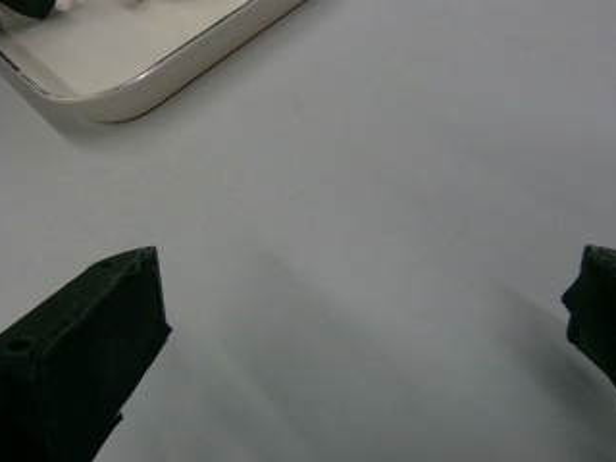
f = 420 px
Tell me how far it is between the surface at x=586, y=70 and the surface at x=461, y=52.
1.7 inches.

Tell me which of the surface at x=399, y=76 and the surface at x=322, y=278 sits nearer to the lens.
The surface at x=322, y=278.

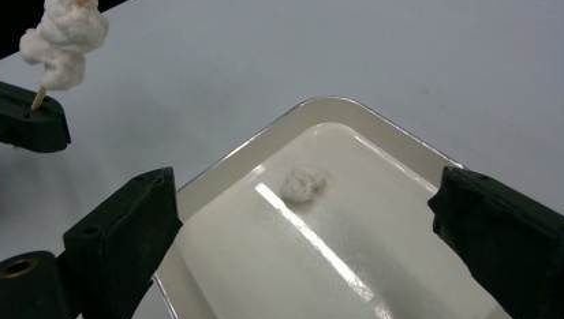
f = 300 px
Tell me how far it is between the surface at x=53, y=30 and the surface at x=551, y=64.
10.9 inches.

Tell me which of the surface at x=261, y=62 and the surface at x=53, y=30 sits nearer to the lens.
The surface at x=53, y=30.

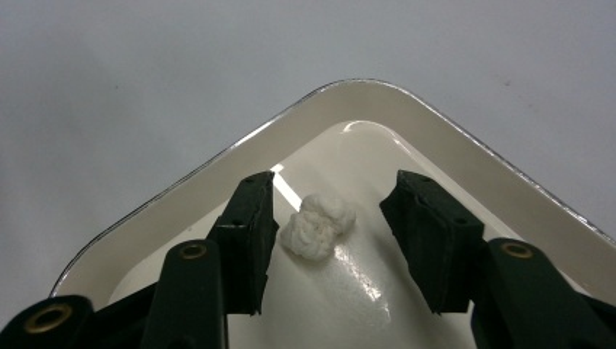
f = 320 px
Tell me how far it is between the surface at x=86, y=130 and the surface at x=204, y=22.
3.5 inches.

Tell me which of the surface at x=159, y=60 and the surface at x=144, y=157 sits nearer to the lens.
The surface at x=144, y=157.

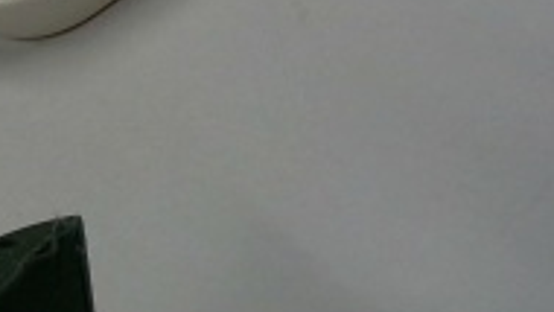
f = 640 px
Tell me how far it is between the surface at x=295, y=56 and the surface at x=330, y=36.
0.4 inches.

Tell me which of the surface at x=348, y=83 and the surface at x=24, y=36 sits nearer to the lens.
The surface at x=348, y=83.

